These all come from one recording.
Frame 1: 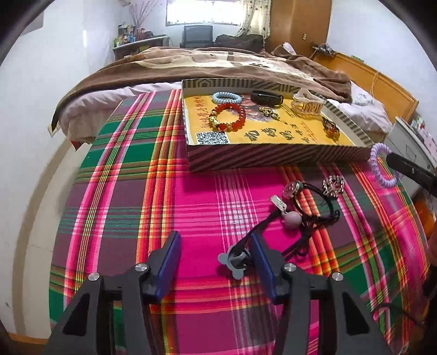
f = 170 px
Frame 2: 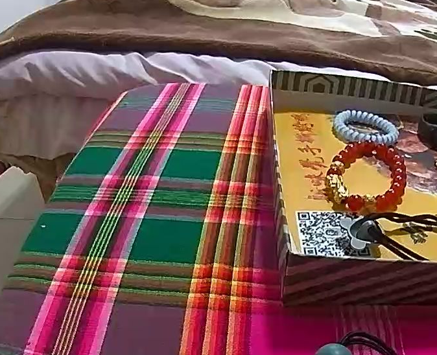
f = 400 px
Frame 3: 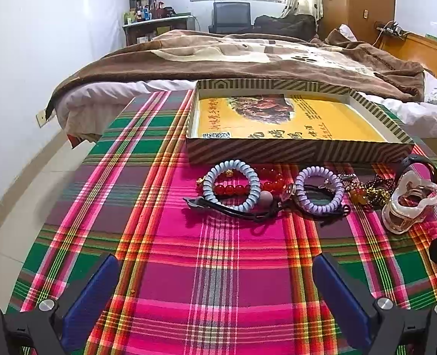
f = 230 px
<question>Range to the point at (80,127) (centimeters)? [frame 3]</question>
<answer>Approx. 66.5 cm.</answer>
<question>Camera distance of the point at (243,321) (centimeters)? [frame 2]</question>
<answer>Approx. 17.0 cm.</answer>
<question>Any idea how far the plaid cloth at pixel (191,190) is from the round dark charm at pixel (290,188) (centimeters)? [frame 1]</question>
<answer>Approx. 9.4 cm.</answer>
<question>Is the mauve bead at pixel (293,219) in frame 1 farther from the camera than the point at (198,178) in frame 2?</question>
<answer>No.</answer>
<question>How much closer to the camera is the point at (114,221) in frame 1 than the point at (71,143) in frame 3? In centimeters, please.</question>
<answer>65.8 cm.</answer>
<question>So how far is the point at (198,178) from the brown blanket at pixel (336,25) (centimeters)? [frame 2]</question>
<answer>Approx. 72.1 cm.</answer>
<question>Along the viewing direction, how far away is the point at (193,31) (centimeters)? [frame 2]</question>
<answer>Approx. 67.6 cm.</answer>
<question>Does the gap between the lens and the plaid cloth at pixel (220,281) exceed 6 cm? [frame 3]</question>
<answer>Yes.</answer>
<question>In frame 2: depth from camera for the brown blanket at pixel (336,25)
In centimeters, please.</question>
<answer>Approx. 83.7 cm.</answer>
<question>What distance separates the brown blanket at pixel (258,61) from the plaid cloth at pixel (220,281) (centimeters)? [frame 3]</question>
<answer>Approx. 90.3 cm.</answer>
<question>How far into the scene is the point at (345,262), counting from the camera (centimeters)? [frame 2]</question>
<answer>Approx. 15.3 cm.</answer>
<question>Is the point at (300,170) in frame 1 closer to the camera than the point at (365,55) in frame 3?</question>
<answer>Yes.</answer>
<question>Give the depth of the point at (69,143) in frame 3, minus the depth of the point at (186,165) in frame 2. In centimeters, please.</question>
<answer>109.0 cm.</answer>
